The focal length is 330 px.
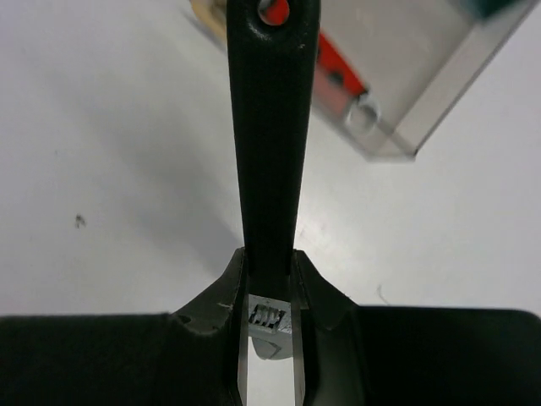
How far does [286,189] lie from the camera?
110 mm

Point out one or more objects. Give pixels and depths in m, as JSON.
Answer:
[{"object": "black spanner", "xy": [270, 126], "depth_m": 0.093}]

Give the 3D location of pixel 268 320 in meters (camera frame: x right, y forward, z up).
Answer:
(-0.003, 0.160, -0.055)

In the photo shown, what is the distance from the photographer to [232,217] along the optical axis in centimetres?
27.8

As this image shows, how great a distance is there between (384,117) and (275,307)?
0.208m

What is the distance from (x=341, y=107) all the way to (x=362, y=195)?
79mm

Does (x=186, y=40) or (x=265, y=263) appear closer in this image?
(x=265, y=263)

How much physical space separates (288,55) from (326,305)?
2.46 inches

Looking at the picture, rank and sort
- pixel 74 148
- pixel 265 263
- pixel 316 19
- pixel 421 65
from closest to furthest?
pixel 316 19, pixel 265 263, pixel 74 148, pixel 421 65

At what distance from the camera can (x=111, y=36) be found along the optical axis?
253 mm

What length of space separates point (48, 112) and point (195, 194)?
0.412 feet

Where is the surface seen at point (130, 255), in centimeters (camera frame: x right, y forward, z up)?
(-11.6, 26.7, -4.0)

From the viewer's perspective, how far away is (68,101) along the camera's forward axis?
252mm

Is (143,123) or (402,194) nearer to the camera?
(143,123)

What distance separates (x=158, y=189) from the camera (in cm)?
26.7

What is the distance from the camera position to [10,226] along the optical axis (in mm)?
252

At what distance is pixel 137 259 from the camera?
0.879 feet

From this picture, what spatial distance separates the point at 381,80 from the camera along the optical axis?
0.951 ft
